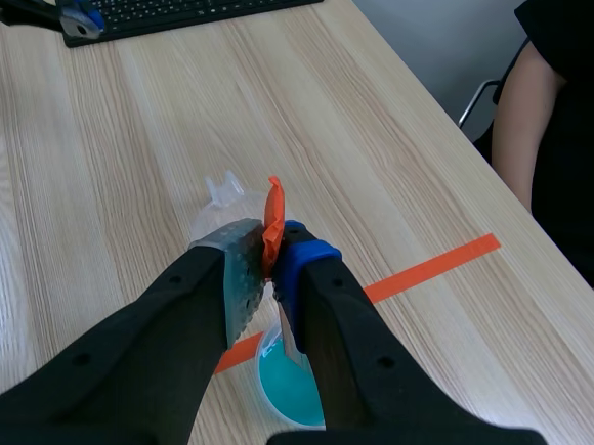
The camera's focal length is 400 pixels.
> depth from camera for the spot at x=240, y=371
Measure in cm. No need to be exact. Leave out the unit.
39
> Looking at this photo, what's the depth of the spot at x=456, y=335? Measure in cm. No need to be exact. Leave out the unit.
42
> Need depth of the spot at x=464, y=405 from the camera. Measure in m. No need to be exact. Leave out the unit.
0.38
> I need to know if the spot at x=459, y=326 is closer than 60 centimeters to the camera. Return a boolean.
true
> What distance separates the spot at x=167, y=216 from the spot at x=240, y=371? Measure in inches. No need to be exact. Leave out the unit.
8
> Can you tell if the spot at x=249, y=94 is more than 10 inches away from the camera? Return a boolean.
true
